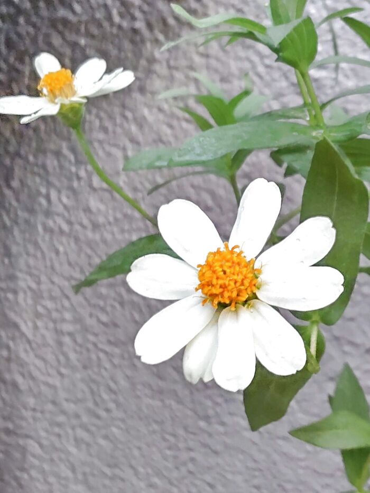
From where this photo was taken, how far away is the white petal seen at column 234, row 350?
That's 0.113 meters.
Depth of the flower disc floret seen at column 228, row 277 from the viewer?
Looks like 0.116 meters.
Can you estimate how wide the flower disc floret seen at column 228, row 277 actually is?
roughly 0.012 meters
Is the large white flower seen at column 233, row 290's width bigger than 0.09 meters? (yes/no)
no
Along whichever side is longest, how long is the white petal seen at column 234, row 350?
Probably 0.014 meters.
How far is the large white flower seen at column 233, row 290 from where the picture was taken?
It's about 0.117 meters away.
